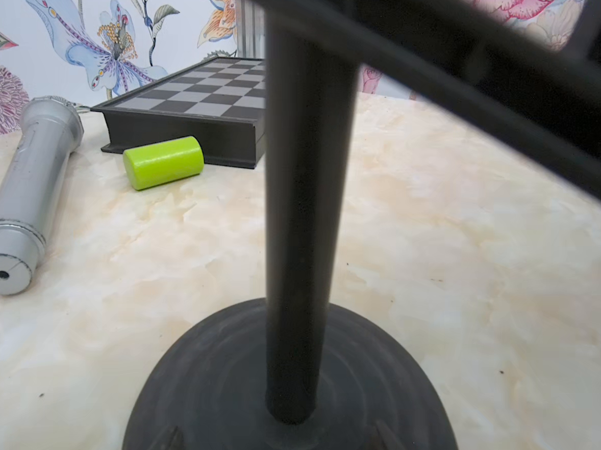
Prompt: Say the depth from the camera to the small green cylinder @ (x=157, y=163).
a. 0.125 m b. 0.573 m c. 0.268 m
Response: c

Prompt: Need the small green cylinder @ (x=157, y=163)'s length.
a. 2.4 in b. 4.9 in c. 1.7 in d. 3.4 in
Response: a

